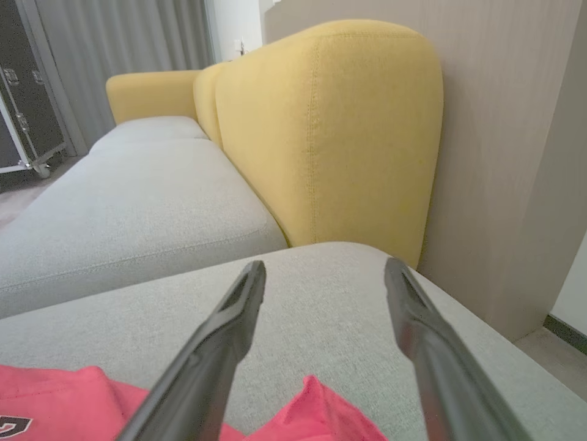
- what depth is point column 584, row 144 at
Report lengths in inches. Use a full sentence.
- The estimated depth of point column 584, row 144 from the camera is 18.7 inches.
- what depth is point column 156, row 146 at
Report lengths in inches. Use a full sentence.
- The estimated depth of point column 156, row 146 from the camera is 49.7 inches.
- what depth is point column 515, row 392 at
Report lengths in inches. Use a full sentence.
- The estimated depth of point column 515, row 392 from the camera is 8.5 inches.
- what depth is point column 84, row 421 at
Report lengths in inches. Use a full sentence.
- The estimated depth of point column 84, row 421 from the camera is 7.8 inches.
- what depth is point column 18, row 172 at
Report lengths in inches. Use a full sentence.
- The estimated depth of point column 18, row 172 from the camera is 100.3 inches.
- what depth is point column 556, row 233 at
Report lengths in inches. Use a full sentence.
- The estimated depth of point column 556, row 233 from the camera is 21.4 inches.
